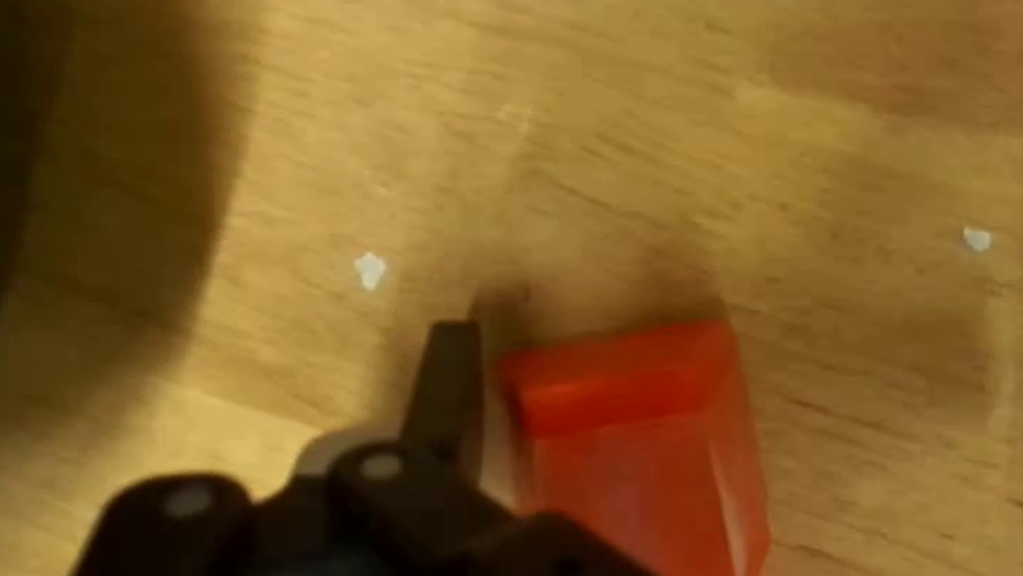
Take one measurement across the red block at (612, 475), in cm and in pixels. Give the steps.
Actual size ≈ 3.6 cm
Edge pixels: (517, 491), (759, 451)
Apparent size = √((759 - 517)² + (491 - 451)²) = 245 px
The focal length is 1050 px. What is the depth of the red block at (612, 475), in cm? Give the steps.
Distance = focal length · actual size / apparent size = 1050 · 3.6 / 245 = 15.4 cm
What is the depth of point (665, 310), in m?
0.170
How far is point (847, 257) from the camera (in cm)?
16.7
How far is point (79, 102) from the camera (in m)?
0.168
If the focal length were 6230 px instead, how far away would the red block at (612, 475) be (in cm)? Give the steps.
Distance = focal length · actual size / apparent size = 6230 · 3.6 / 245 = 91.5 cm
